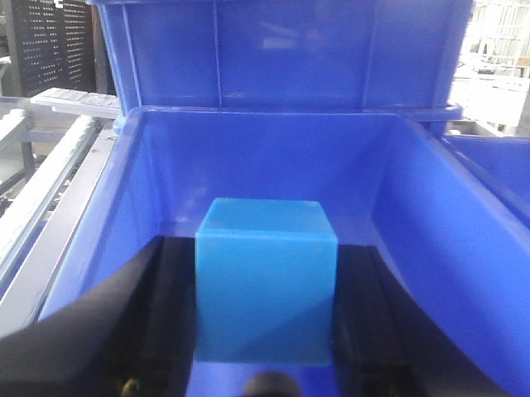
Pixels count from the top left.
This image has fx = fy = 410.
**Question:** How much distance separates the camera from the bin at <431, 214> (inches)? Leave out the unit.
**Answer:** 17.3

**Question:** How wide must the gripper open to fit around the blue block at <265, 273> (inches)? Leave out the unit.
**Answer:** 1.3

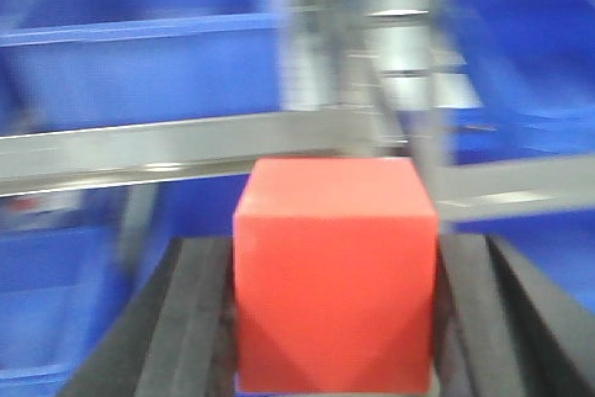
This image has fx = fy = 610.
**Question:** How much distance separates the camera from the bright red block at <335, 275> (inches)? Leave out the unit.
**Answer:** 4.0

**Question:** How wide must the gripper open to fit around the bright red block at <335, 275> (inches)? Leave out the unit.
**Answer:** 1.3

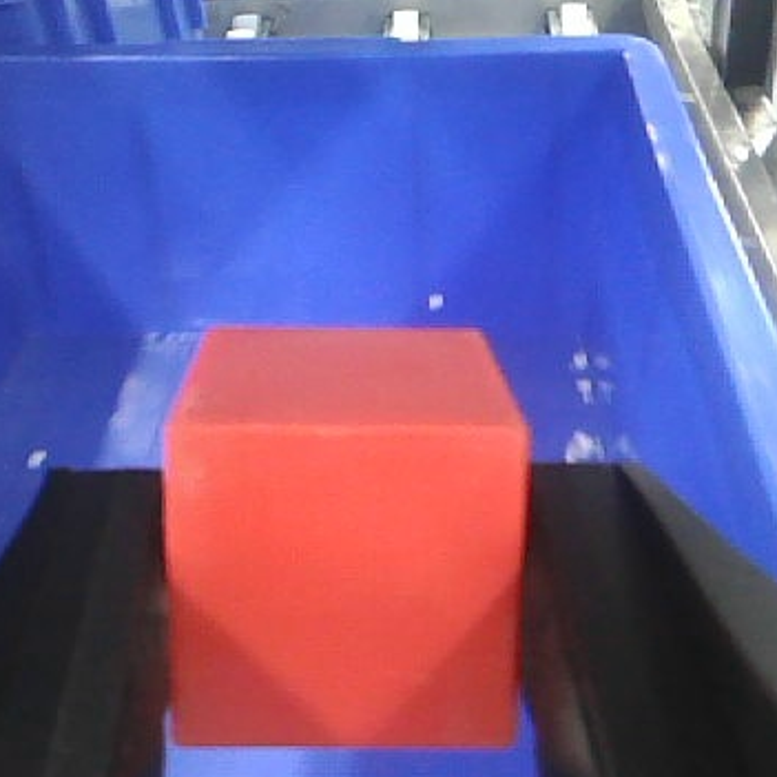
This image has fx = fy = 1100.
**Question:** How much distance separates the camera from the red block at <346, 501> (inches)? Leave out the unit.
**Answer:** 4.1

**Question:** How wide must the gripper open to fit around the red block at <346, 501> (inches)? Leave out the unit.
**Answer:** 1.4

